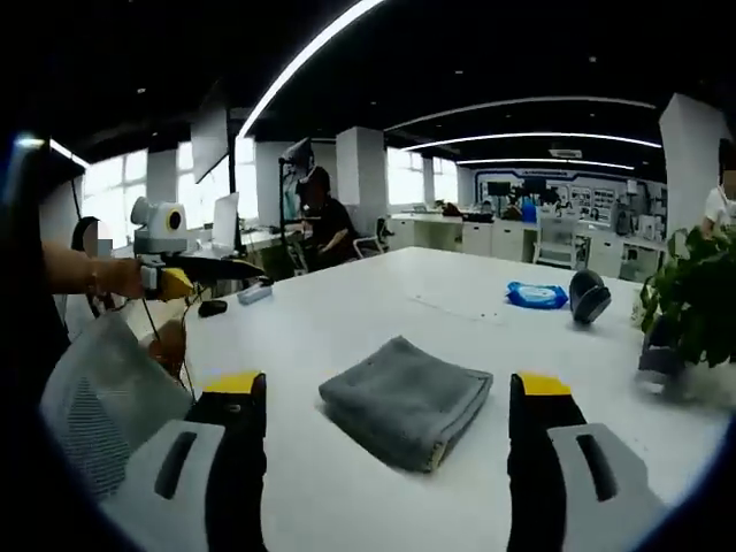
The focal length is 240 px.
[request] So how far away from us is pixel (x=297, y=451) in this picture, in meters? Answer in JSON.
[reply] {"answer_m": 0.21}
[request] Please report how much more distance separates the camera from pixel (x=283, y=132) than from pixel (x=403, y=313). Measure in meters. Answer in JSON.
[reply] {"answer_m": 3.56}
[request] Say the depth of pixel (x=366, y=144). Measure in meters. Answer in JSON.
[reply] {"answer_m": 4.28}
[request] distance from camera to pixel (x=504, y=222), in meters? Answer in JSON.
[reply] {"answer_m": 2.65}
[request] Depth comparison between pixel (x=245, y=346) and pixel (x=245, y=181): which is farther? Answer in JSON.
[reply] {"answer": "pixel (x=245, y=181)"}
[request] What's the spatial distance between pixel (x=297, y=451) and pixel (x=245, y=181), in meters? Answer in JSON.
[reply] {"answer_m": 4.80}
